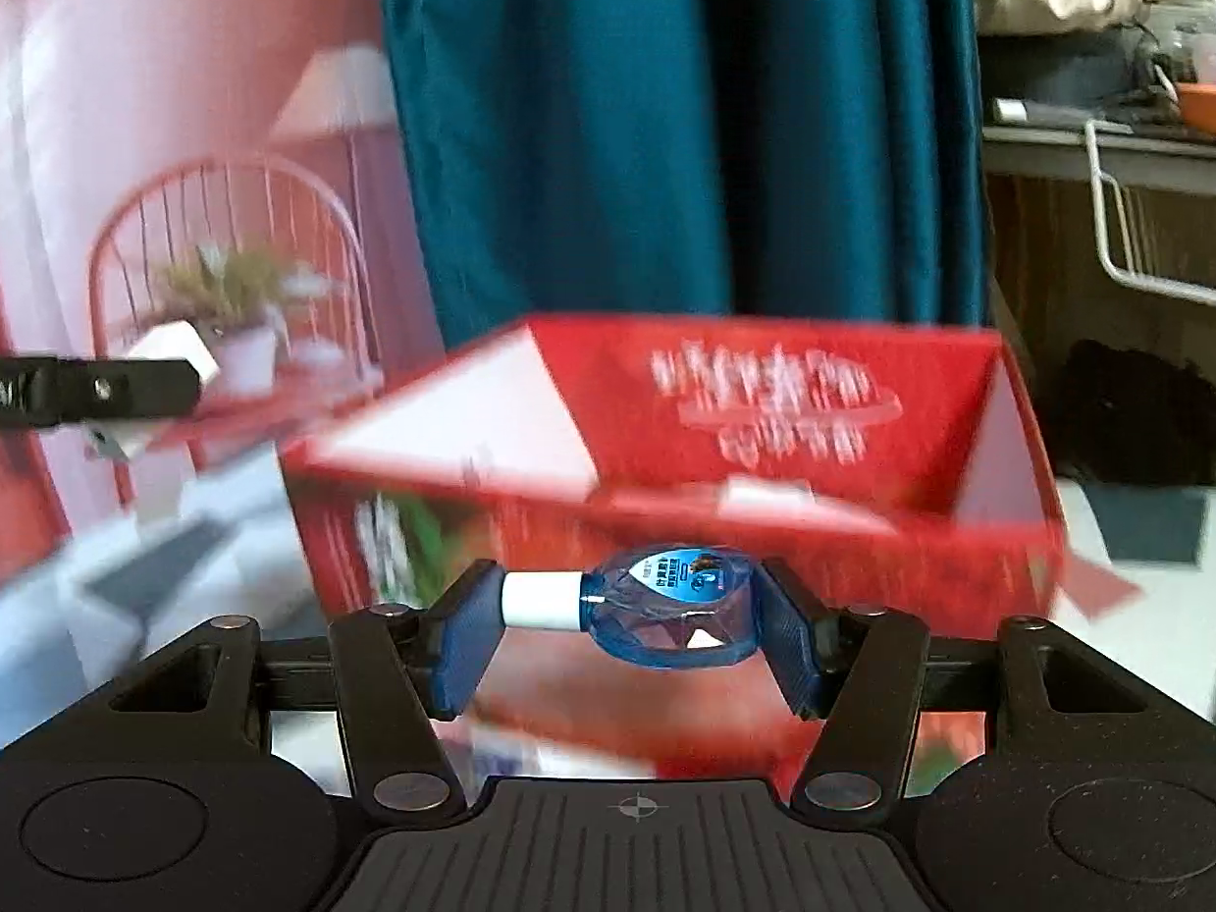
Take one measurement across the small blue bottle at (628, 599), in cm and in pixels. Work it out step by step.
Actual size ~ 2.2 cm
Endpoints: (627, 552), (631, 663)
Size in the image = sqrt((631 - 627)**2 + (663 - 552)**2) = 111 px
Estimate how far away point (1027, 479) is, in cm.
23.1
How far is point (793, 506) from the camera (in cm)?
41.5
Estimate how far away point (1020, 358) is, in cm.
81.5
